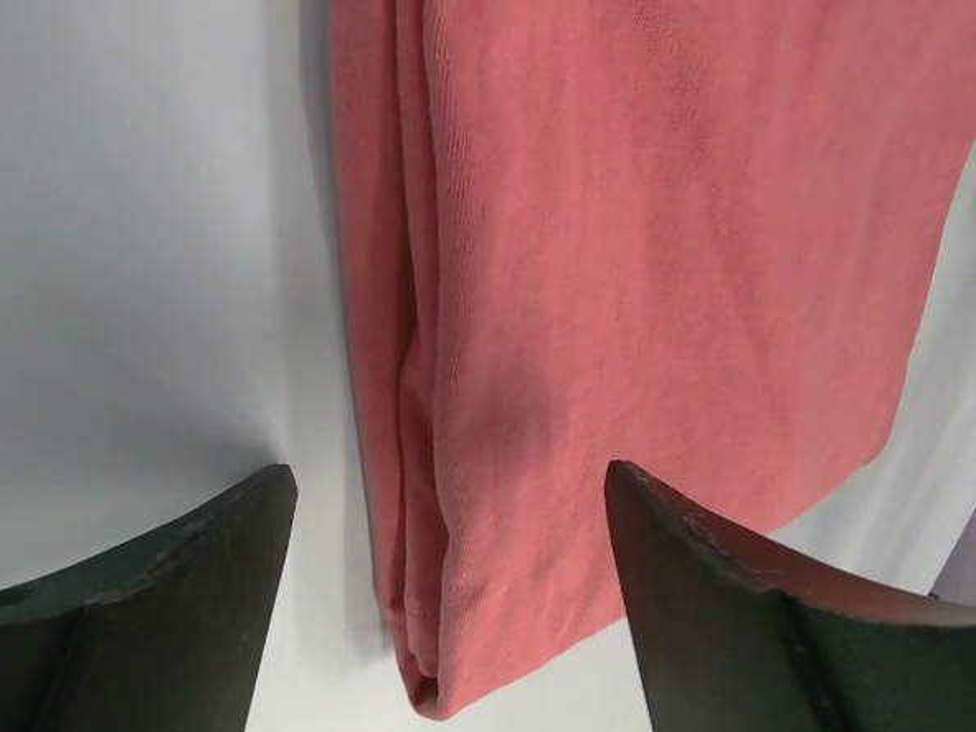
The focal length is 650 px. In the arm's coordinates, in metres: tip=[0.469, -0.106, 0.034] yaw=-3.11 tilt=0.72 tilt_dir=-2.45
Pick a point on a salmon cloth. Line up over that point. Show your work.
Salmon cloth: pixel (643, 223)
Spot straight below the gripper: (443, 464)
Gap right in the picture ≈ 0.069 m
Gap up in the picture ≈ 0.045 m
Picture right, in the arm's axes = (cos(yaw), sin(yaw)) = (cos(-3.11), sin(-3.11)) = (-1.000, -0.032)
Picture up, in the arm's axes = (-sin(yaw), cos(yaw)) = (0.032, -1.000)
Move = gap right * picture right + gap up * picture up = 0.069 * (-1.000, -0.032) + 0.045 * (0.032, -1.000) = (-0.068, -0.047) m
New position = tip + move = (0.469, -0.106) + (-0.068, -0.047) = (0.401, -0.153) m
Distance to move = sqrt((-0.068)^2 + (-0.047)^2) = 0.083 m
Lined up before the move (within 0.02 m)? 0.083 >= 0.02, so no
